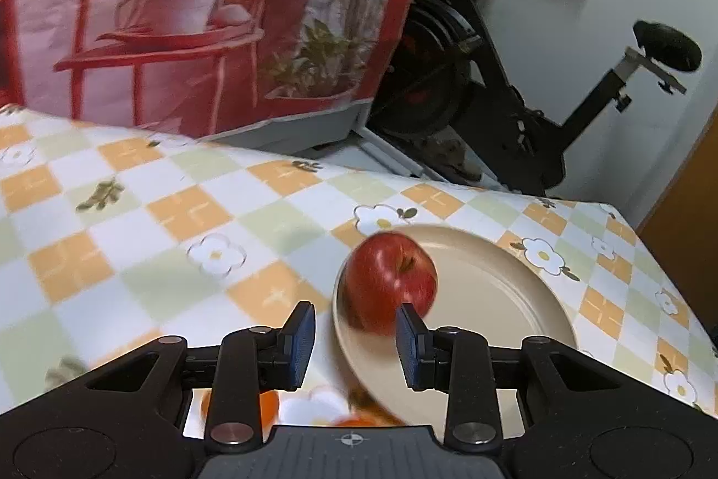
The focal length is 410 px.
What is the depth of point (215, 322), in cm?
25.4
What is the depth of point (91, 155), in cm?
34.1
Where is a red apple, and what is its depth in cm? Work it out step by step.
Position in the image: (390, 271)
Edge pixels: (350, 303), (429, 257)
Size in pixels = √((429 − 350)² + (303 − 257)²) = 91 px
Real size ≈ 6.0 cm
Depth = focal length × real size / size in pixels = 410 × 6.0 / 91 = 27.0 cm
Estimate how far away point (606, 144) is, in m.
1.214
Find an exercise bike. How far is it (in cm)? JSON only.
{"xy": [426, 92], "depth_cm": 129.6}
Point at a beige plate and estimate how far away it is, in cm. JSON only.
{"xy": [487, 293], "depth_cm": 33.2}
